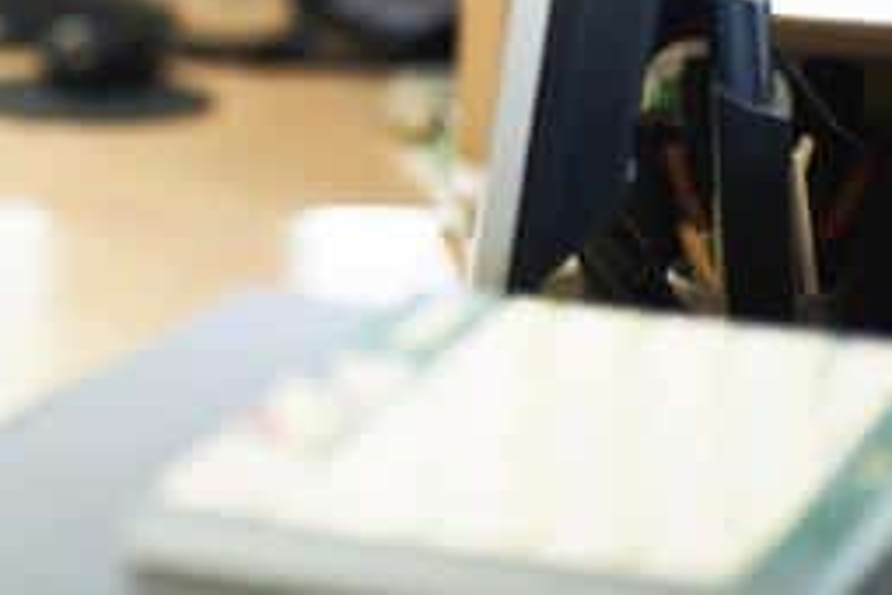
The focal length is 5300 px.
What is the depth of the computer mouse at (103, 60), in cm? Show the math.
Edge pixels: (39, 52), (166, 57)
Actual span: about 8.1 cm
Span in pixels = sqrt((166 - 39)^2 + (57 - 52)^2) = 127 px
Depth = focal length * actual span / span in pixels = 5300 * 8.1 / 127 = 338.0 cm
